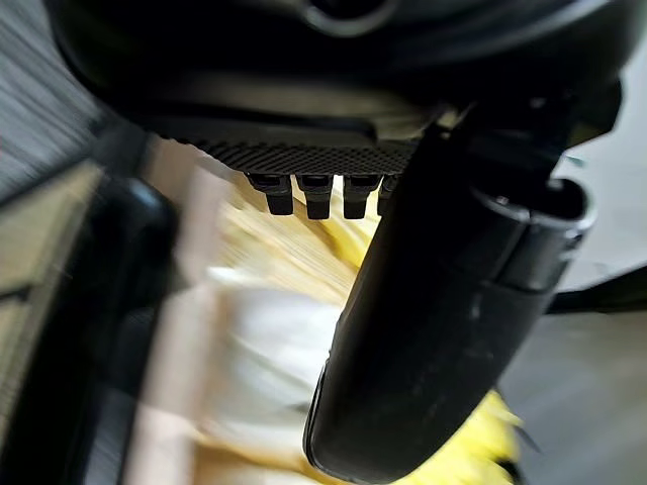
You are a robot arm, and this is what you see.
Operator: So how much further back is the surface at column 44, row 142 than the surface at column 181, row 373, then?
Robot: 20.2 in
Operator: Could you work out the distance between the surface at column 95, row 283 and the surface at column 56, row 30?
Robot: 3.8 in
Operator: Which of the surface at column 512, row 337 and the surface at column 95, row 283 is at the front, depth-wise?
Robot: the surface at column 512, row 337
